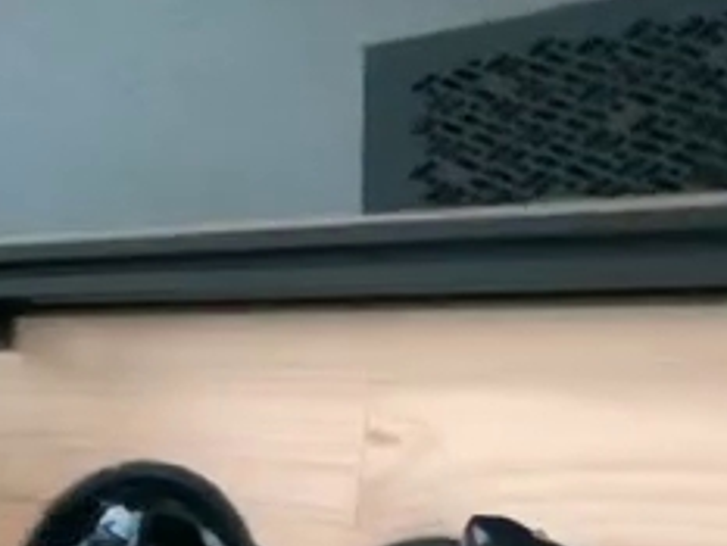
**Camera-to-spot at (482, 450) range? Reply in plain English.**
27.5 centimeters or so.

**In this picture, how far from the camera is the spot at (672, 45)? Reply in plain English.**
It's roughly 61.7 centimeters from the lens.

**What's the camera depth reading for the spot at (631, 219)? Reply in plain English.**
The camera is 27.1 centimeters from the spot at (631, 219).

